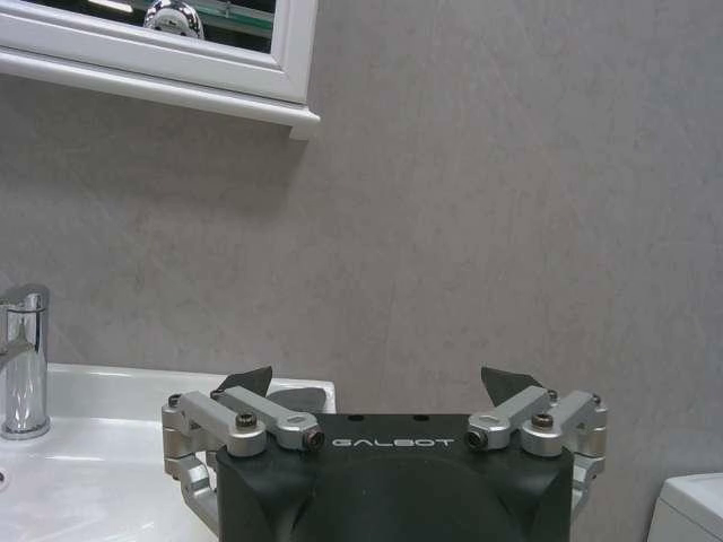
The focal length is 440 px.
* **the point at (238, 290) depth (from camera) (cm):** 66.0
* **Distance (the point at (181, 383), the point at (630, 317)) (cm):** 78.0
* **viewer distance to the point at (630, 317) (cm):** 80.2
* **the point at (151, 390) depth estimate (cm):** 63.5
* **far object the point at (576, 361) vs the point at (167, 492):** point at (576, 361)
